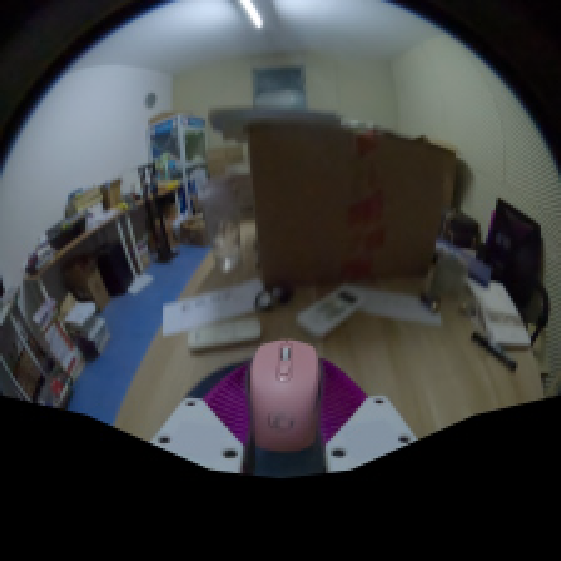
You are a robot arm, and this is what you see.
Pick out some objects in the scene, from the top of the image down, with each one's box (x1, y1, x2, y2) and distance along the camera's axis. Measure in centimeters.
- large cardboard box: [245, 120, 451, 283], 35.4 cm
- large cardboard box: [205, 145, 243, 178], 289.2 cm
- large cardboard box: [103, 180, 123, 210], 164.0 cm
- large cardboard box: [180, 215, 208, 245], 228.5 cm
- white paper sheet: [163, 278, 263, 336], 40.9 cm
- white remote control: [296, 286, 363, 338], 33.8 cm
- white paper sheet: [353, 286, 441, 326], 38.3 cm
- white remote control: [188, 318, 260, 351], 33.8 cm

